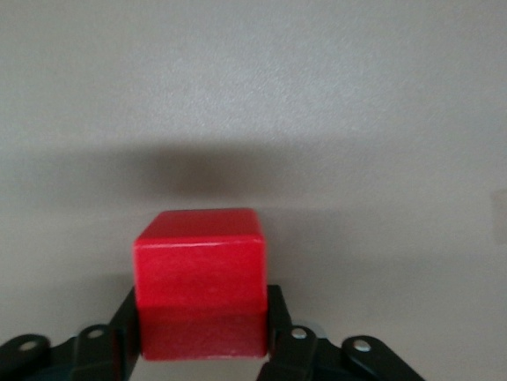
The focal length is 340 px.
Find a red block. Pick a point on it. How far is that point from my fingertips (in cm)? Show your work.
Where the fingertips would meet: pixel (206, 302), depth ≈ 16.4 cm
Red block: pixel (201, 259), depth ≈ 12.5 cm
Ahead = object depth - fingertip depth = 12.5 - 16.4 = -3.9 cm
Right of the fingertips ≈ 0.0 cm
Down from the fingertips ≈ -3.1 cm
Total distance = √(ahead² + right² + down²) = √((-3.9)² + 0.0² + (-3.1)²) = 5.0 cm
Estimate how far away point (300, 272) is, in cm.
16.6
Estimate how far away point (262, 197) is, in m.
0.162
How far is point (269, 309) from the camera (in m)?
0.135
